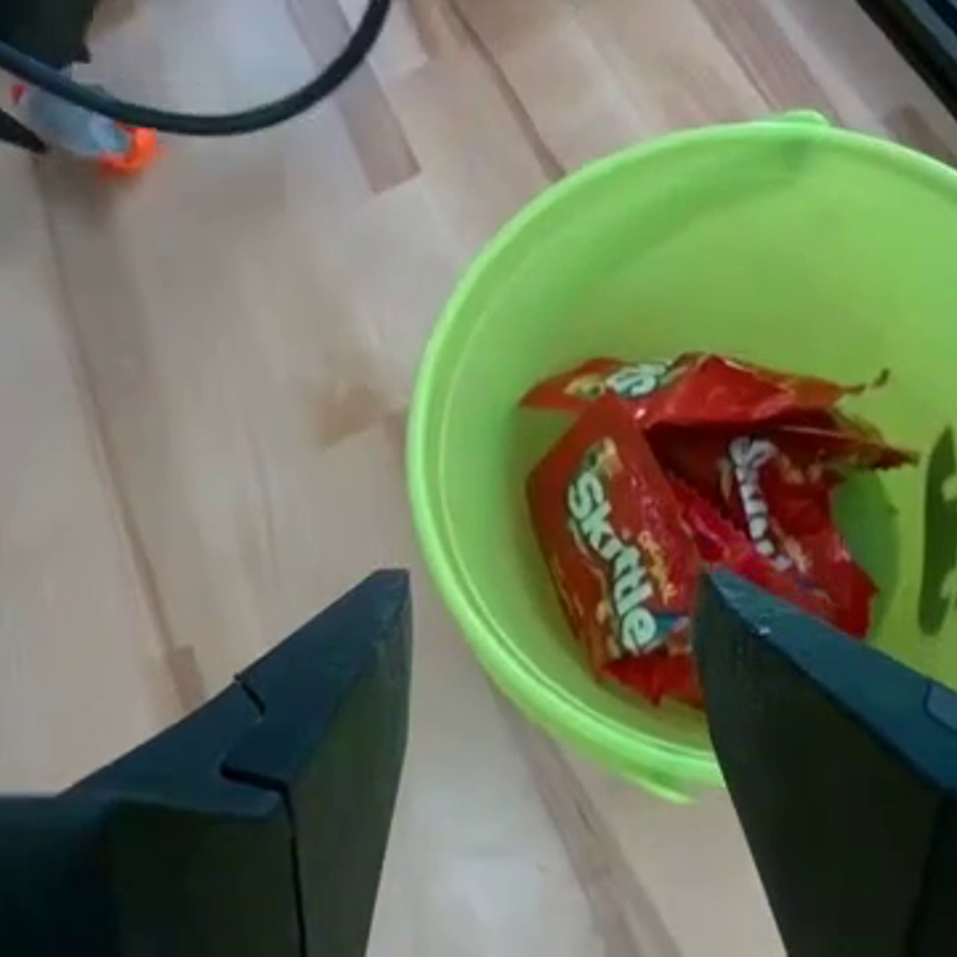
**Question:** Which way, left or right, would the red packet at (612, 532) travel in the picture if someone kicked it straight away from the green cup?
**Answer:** left

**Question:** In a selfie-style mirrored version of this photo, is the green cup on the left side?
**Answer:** yes

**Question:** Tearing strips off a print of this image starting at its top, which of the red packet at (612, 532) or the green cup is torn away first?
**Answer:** the green cup

